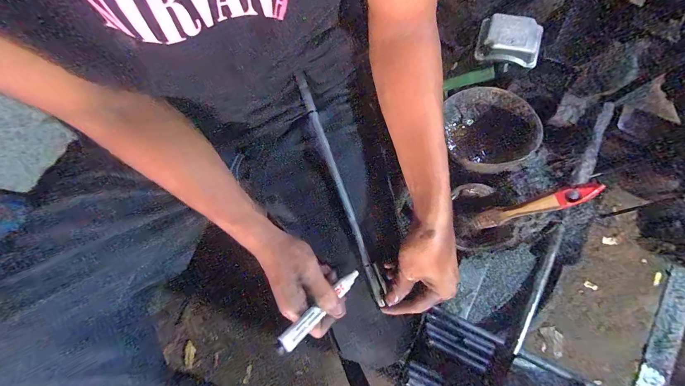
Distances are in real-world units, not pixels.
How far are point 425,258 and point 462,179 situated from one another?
0.13m

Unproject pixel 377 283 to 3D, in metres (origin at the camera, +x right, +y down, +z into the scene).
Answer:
(0.045, 0.115, 0.379)

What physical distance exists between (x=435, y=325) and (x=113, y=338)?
1.937 ft

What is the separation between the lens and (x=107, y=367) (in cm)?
53.3

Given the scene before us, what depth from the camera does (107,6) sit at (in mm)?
200

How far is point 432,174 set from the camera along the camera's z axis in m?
0.33

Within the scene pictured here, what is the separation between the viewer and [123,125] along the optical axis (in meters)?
0.32

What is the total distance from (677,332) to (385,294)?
0.40 meters

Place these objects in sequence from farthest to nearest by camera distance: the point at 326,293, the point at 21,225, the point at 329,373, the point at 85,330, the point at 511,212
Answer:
the point at 329,373 → the point at 85,330 → the point at 21,225 → the point at 511,212 → the point at 326,293

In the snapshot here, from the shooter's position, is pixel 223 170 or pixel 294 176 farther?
pixel 294 176

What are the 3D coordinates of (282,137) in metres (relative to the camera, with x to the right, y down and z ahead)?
(-0.080, -0.073, 0.399)

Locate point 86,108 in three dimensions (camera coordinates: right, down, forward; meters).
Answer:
(-0.251, -0.083, 0.294)

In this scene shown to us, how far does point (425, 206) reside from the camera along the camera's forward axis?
13.03 inches

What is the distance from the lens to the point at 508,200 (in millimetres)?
366

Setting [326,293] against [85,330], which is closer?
[326,293]

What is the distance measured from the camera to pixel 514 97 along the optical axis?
393mm

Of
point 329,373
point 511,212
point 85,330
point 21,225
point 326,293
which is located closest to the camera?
point 326,293

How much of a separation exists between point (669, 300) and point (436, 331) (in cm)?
34.0

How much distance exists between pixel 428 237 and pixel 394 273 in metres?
0.08

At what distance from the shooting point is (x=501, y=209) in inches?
14.42

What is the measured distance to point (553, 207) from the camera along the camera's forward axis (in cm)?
31.6

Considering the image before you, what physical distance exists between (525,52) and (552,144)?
0.15 metres

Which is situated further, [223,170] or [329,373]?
[329,373]
